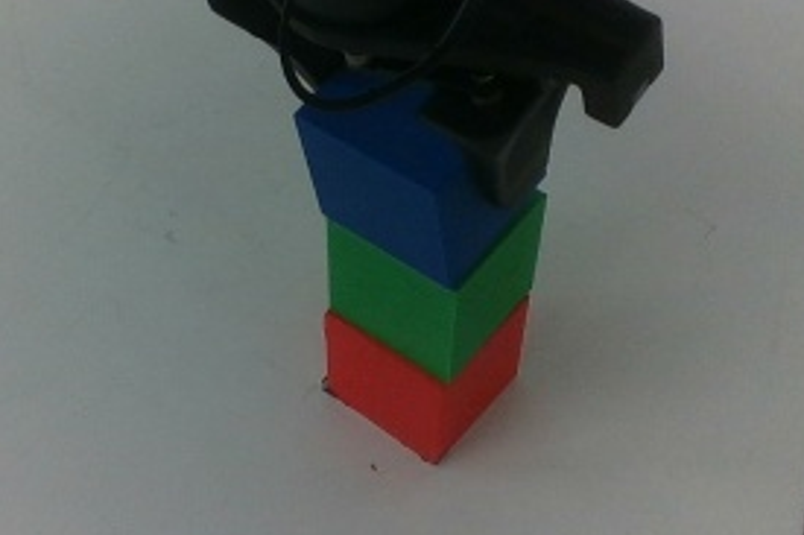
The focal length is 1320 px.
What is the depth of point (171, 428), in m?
0.478
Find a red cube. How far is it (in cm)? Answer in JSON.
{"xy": [416, 387], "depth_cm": 43.8}
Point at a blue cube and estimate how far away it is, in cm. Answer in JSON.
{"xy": [404, 179], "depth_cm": 35.2}
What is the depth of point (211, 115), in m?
0.570
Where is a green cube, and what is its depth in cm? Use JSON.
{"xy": [428, 293], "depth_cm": 39.5}
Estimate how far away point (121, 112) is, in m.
0.574
